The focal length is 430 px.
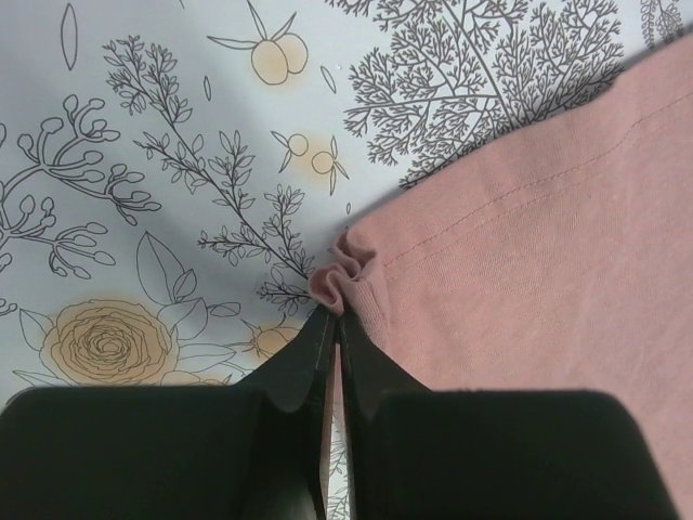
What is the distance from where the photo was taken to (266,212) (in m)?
0.130

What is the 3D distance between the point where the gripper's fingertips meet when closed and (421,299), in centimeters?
3.2

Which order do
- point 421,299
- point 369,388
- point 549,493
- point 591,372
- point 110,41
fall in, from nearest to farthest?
point 549,493 → point 369,388 → point 110,41 → point 421,299 → point 591,372

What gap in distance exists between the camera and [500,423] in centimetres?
3.2

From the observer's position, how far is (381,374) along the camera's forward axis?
0.086m

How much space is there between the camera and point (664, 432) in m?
0.228

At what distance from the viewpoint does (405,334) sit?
157 millimetres

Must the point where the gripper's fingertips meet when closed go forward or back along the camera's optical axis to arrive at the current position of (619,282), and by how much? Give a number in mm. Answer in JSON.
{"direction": "forward", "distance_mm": 20}

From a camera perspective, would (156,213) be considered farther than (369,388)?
Yes

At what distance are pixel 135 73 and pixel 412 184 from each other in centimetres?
8.3

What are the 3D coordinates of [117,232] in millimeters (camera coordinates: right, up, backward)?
(-64, 9, -123)

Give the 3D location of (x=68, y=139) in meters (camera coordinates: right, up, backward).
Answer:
(-0.070, 0.032, -0.109)

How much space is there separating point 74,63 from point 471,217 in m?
0.120

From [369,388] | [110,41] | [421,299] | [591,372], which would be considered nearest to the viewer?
[369,388]

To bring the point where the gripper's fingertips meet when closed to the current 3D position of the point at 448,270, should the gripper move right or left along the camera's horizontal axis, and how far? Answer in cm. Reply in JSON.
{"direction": "right", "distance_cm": 4.0}

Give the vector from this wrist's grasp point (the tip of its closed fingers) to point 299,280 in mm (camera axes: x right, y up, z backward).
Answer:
(-12, 13, 6)

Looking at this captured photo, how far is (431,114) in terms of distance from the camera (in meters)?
0.126

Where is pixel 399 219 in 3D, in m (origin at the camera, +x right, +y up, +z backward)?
(0.020, 0.014, -0.138)

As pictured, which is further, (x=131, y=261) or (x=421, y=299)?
(x=421, y=299)

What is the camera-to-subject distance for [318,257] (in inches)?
5.52

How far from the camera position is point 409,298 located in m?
0.150

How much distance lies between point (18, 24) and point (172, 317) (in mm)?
87

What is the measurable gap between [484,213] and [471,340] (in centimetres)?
5.3

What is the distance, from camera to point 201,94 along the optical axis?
11.1cm

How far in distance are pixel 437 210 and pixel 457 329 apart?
0.051 m

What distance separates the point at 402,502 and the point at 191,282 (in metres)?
0.118
